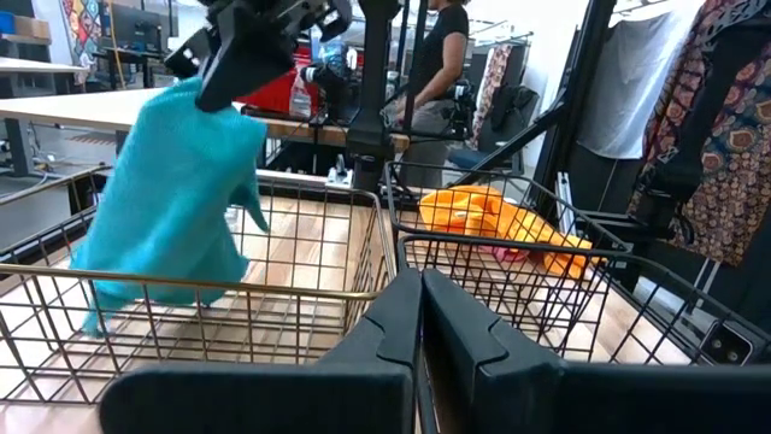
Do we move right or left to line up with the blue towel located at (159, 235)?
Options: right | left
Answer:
left
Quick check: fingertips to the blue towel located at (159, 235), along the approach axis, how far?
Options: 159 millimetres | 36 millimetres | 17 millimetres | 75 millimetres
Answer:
159 millimetres
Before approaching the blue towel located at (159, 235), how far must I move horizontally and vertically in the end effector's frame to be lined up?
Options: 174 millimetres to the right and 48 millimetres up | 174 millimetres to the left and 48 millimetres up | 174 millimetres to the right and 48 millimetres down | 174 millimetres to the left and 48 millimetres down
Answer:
174 millimetres to the left and 48 millimetres down
